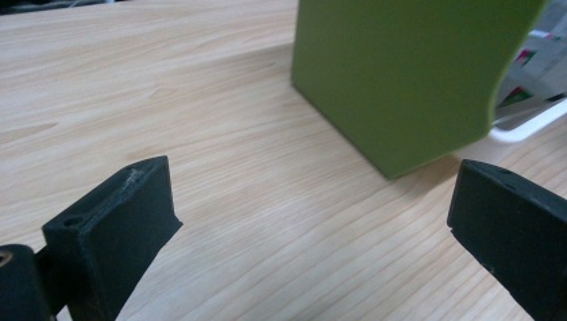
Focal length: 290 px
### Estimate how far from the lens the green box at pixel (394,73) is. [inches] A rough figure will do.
Approximately 6 inches.

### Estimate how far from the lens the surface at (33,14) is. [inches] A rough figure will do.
Approximately 11 inches.

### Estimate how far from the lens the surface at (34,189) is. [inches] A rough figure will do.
Approximately 6 inches.

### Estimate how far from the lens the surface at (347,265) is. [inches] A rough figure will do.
Approximately 6 inches.

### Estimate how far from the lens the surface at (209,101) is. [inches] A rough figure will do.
Approximately 9 inches.

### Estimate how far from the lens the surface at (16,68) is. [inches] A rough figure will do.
Approximately 9 inches.

